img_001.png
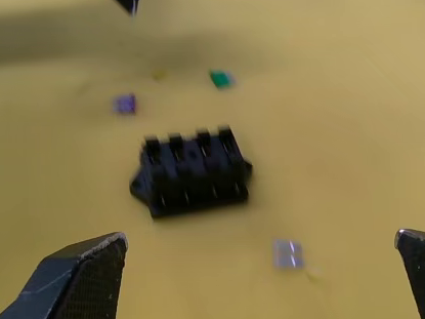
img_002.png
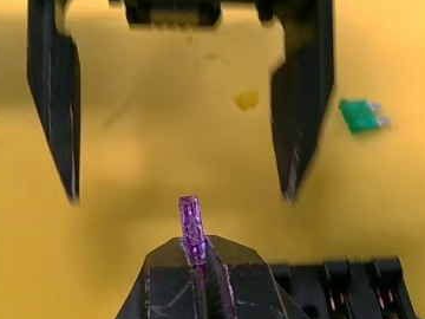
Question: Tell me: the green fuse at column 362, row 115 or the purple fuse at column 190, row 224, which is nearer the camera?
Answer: The purple fuse.

